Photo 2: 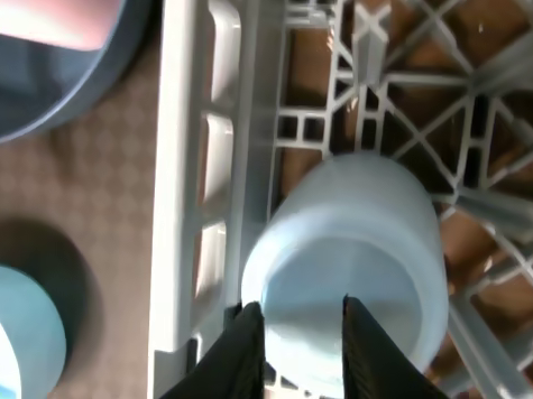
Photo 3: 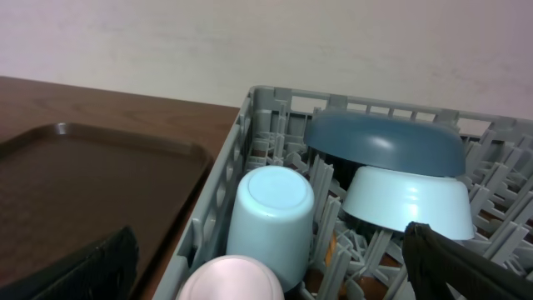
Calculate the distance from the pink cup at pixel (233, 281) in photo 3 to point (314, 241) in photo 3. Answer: My estimate is 16.7 cm.
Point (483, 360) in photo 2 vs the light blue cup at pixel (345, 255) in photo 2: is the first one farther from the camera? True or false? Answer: true
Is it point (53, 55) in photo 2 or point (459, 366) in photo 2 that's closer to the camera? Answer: That's point (459, 366) in photo 2.
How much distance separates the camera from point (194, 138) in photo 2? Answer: 11.4 cm or so.
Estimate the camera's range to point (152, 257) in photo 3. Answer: That's 26.6 cm.
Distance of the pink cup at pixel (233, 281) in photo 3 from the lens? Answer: Looks like 14.1 cm.
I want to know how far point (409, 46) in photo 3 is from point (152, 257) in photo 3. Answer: Best guess: 55.2 cm.
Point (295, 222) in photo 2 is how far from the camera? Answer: I'd say 9.8 cm.
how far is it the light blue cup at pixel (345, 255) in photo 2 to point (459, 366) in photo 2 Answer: About 14.1 cm, straight-line.
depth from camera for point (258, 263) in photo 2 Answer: 10.1 cm or so.
